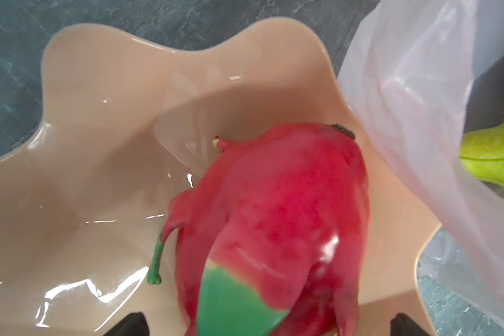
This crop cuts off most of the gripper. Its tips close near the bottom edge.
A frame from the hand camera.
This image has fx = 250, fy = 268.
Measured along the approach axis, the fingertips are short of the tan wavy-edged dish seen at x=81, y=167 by 67mm.
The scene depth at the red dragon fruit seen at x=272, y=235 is 78mm.
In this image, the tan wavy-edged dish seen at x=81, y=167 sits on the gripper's left.
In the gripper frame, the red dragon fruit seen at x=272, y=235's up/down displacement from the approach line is 40mm up.
